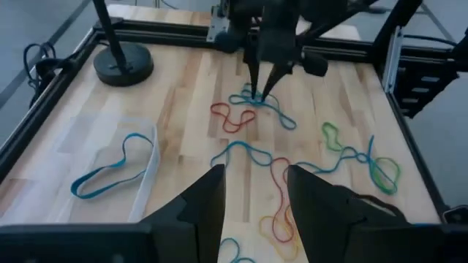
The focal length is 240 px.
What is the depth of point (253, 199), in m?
0.390
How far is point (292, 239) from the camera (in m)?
0.357
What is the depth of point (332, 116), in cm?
50.6
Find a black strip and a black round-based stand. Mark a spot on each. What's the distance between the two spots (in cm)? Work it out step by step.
Black strip: pixel (441, 207), depth ≈ 39.5 cm
Black round-based stand: pixel (139, 66), depth ≈ 52.3 cm
Gap across the image ≈ 62.3 cm
Depth gap = 52.3 - 39.5 = 12.8 cm
Total distance = √(gap across the image² + depth gap²) = √(62.3² + 12.8²) = 63.6 cm
